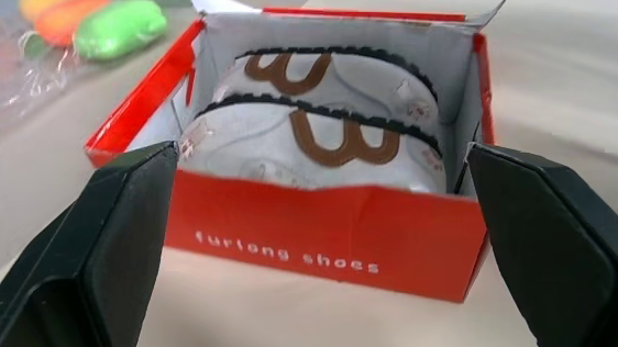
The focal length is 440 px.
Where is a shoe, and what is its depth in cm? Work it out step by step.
Pixel: (284, 141)
Edges: (188, 127), (443, 164)
Size in pixels = sqrt((443 - 188)**2 + (164 - 127)**2) = 258 px
True size ~ 14.3 cm
Distance from the camera = focal length * true size / size in pixels = 440 * 14.3 / 258 = 24.4 cm
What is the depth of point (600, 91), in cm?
32.2
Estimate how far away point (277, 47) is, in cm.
30.4
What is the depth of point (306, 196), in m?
0.18
